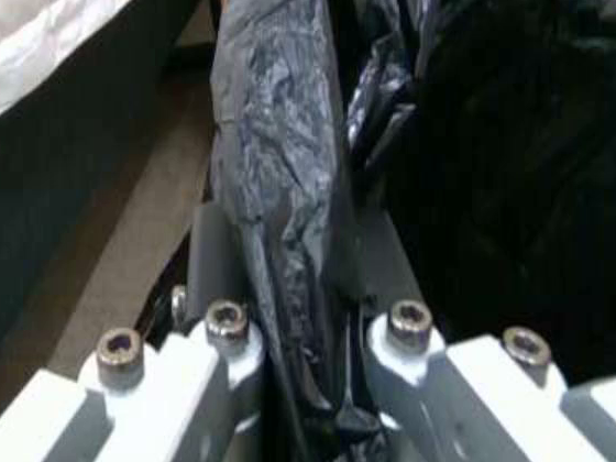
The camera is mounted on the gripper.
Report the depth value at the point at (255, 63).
11.9 centimetres
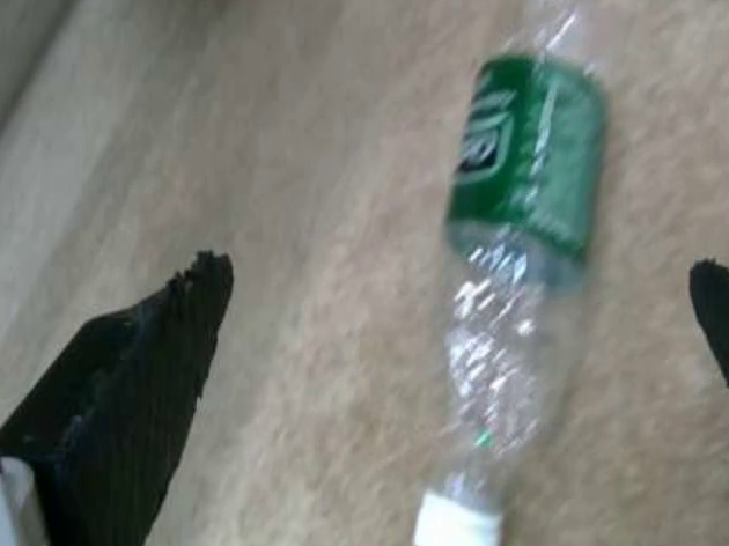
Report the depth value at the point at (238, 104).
38.1 centimetres
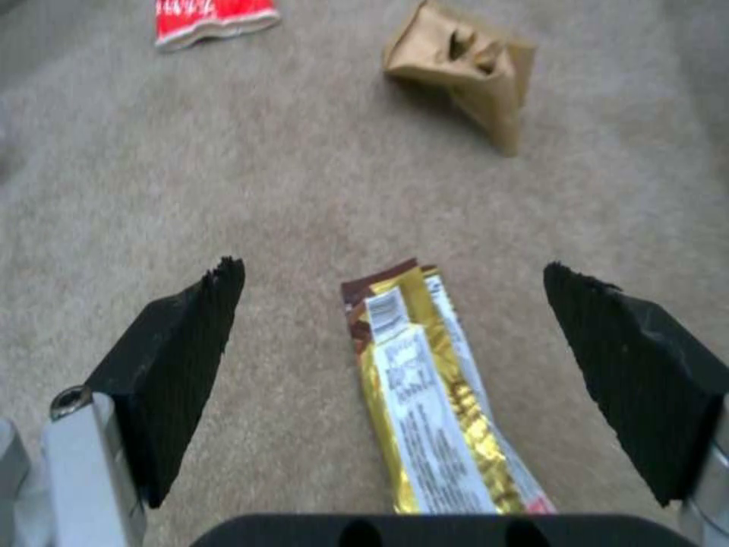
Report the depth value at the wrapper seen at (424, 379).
21.9 centimetres
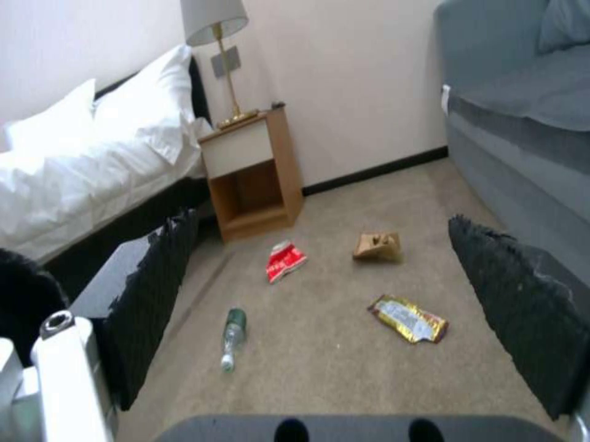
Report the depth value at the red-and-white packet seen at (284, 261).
115.3 centimetres
